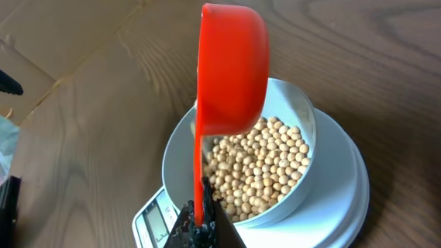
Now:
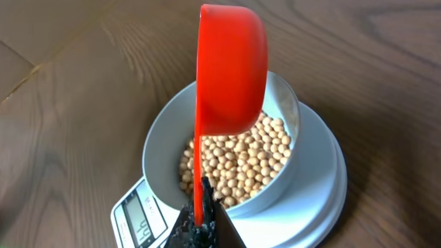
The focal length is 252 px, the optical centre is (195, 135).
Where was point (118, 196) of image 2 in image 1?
[139, 205]
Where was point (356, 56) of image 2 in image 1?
[374, 59]
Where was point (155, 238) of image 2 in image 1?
hidden
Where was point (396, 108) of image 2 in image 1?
[419, 112]
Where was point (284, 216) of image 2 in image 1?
[305, 226]
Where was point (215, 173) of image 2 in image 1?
[233, 184]
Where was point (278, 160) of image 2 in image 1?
[296, 169]
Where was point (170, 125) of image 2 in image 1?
[187, 137]
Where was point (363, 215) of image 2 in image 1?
[388, 225]
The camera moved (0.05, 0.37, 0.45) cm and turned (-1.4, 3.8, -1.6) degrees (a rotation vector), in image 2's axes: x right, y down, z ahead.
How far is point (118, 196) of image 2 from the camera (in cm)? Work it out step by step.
In image 1: (139, 205)
Lens distortion: small
With the camera's turn undone = (139, 205) rotated by (1.4, -3.8, 1.6) degrees = (120, 198)
Parallax in x = 120 - 118 = 2 px, too small to triangulate
Depth by eye: about 31.2 cm
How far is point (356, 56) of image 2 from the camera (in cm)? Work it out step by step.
In image 1: (374, 59)
Lens distortion: small
With the camera's turn undone = (374, 59) rotated by (1.4, -3.8, 1.6) degrees = (353, 60)
Parallax in y = 60 - 56 = 4 px, too small to triangulate
Depth by eye: about 25.5 cm
